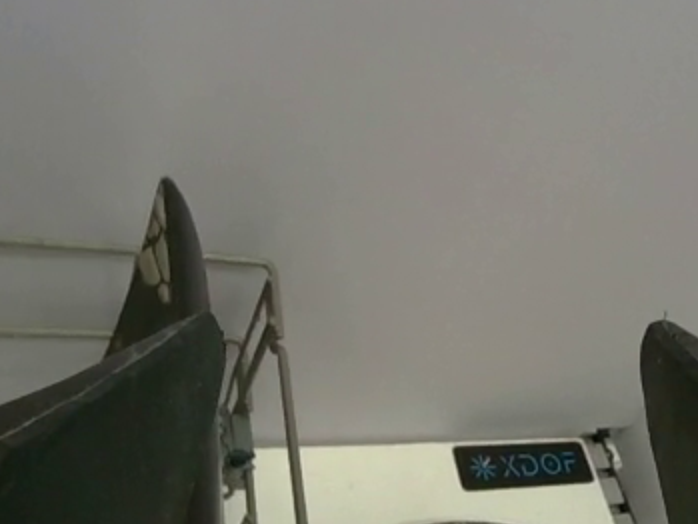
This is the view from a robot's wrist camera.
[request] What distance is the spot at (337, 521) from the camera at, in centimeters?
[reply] About 49.3 centimeters from the camera.
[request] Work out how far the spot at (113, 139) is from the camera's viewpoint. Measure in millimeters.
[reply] I'd say 320 millimeters.
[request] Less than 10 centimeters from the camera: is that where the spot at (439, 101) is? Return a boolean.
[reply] false
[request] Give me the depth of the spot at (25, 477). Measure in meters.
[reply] 0.087 meters.
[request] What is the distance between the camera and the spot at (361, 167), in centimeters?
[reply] The spot at (361, 167) sits about 35.1 centimeters away.
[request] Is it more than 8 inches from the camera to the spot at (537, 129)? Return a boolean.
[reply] true
